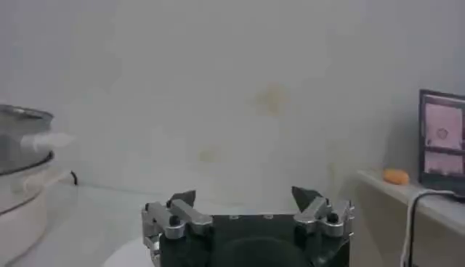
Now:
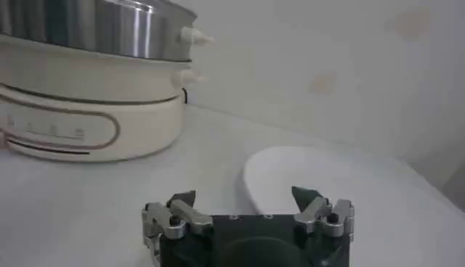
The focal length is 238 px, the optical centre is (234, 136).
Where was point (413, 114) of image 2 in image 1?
[289, 172]
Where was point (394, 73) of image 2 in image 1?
[266, 140]
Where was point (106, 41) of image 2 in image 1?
out of view
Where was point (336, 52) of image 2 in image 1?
[216, 126]
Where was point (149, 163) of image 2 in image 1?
out of view
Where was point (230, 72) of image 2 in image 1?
[121, 150]
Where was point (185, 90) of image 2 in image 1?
[73, 171]
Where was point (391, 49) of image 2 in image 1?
[260, 121]
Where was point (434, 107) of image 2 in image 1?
[302, 164]
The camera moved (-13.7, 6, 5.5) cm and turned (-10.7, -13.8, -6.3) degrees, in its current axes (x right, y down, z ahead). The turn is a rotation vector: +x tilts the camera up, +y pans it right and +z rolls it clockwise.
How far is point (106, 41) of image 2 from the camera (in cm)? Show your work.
In image 1: out of view, so can't triangulate
Depth by eye ~ 27.3 cm
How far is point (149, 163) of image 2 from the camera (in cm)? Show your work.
In image 1: out of view, so can't triangulate
Depth by eye ~ 35.8 cm
